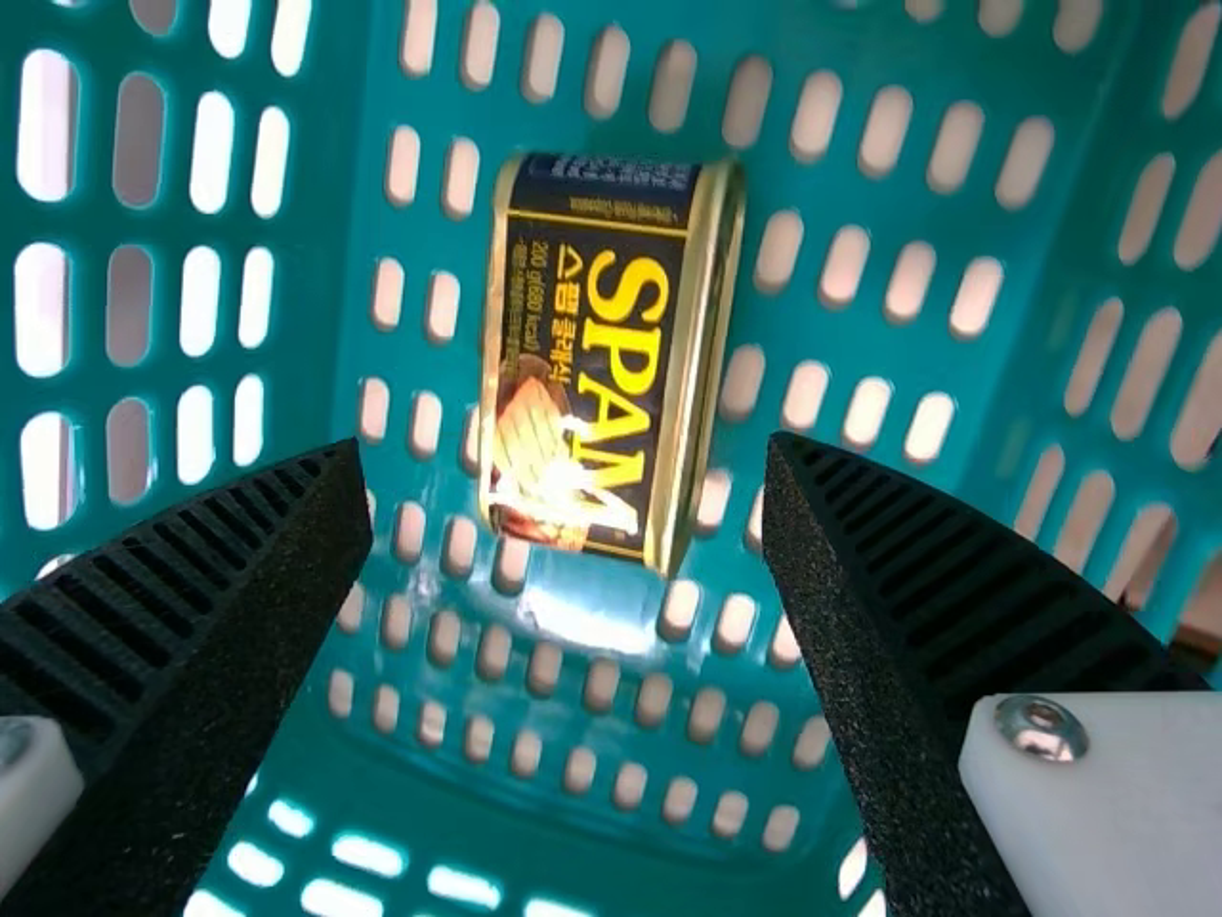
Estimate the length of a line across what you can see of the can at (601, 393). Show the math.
Real span: about 9.2 cm
Edge pixels: (587, 551), (623, 159)
Span in pixels = sqrt((623 - 587)^2 + (551 - 159)^2) = 394 px
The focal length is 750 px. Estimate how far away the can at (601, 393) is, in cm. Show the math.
Depth = focal length * real span / span in pixels = 750 * 9.2 / 394 = 17.5 cm
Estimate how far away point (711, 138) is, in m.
0.201
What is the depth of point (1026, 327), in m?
0.197
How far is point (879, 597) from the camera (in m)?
0.090
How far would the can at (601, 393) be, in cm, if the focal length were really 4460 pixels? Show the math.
Depth = focal length * real span / span in pixels = 4460 * 9.2 / 394 = 104.1 cm
